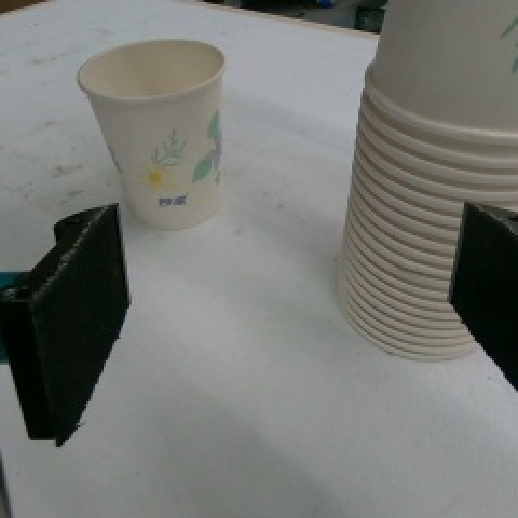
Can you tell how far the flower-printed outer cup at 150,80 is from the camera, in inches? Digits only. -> 10.0
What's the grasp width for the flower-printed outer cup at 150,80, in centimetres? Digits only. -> 5.6
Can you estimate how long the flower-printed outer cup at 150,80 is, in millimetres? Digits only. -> 97
